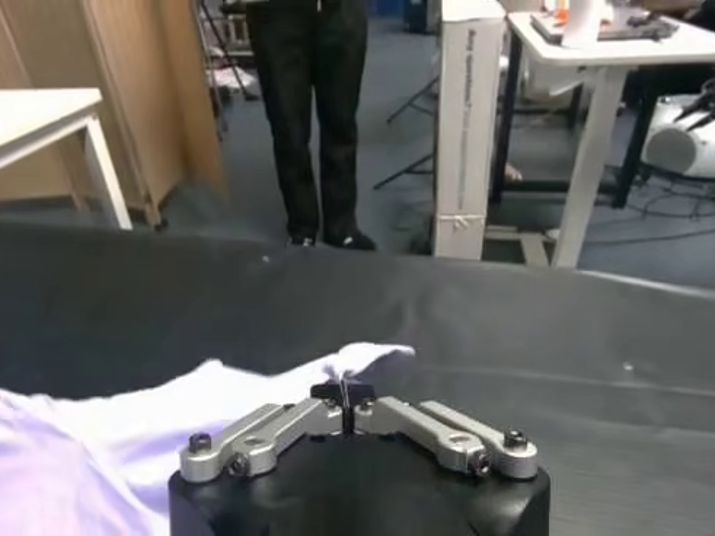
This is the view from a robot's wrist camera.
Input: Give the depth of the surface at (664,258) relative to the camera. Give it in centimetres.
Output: 176.8cm
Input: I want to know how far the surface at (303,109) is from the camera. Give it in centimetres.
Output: 149.7cm
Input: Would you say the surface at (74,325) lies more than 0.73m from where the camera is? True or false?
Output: false
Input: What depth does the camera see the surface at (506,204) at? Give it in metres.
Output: 2.154m
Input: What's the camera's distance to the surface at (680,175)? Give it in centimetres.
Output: 225.0cm
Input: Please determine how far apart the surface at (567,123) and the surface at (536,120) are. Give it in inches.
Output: 6.7in
